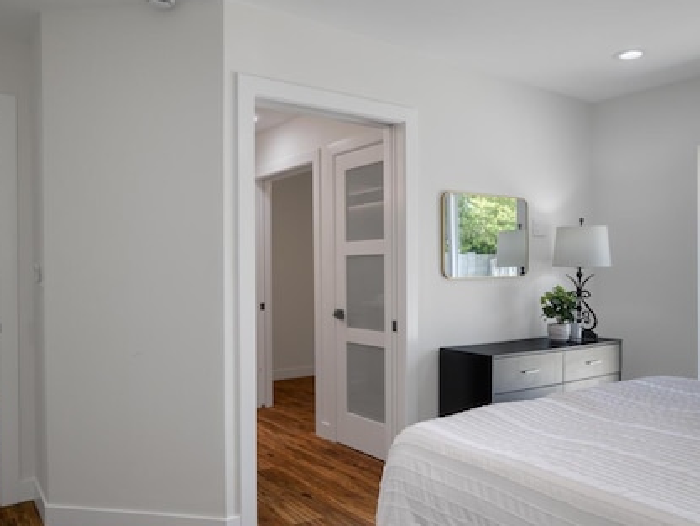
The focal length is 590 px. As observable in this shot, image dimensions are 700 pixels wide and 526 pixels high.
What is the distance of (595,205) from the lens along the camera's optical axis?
4.39 m

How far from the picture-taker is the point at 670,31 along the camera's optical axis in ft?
10.2

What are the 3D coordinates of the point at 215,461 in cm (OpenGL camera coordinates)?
(-61, -91, -269)

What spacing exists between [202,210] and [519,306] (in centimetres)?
226

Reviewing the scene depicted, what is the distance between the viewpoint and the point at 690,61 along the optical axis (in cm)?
354

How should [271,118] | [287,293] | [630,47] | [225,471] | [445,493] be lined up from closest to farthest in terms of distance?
1. [445,493]
2. [225,471]
3. [630,47]
4. [271,118]
5. [287,293]

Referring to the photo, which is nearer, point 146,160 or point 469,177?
point 146,160

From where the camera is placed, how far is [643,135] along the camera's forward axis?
13.5 ft

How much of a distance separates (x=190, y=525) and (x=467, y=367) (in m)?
1.66

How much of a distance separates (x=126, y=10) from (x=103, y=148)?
647 millimetres

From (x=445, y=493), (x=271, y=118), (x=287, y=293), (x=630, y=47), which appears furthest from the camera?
(x=287, y=293)

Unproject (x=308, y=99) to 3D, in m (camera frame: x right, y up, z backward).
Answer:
(-0.21, 0.81, -2.99)

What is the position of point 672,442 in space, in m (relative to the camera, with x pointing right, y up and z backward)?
(0.90, -0.50, -1.61)

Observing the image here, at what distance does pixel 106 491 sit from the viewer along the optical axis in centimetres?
274

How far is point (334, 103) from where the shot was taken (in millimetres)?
3090

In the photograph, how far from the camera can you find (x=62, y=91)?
2784mm

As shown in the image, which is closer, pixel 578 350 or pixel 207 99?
pixel 207 99

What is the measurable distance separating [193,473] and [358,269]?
1741 mm

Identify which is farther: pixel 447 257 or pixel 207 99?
pixel 447 257

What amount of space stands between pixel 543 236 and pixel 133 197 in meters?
2.70

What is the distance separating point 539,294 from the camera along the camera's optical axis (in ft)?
13.4

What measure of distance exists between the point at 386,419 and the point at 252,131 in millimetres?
1852

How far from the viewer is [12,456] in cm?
311
